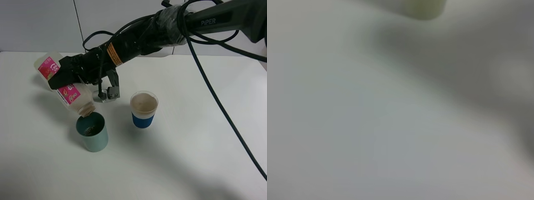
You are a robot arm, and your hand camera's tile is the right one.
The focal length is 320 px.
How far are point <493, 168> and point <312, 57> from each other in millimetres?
247 mm
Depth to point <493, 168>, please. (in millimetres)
346 mm
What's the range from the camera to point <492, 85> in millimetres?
389 mm
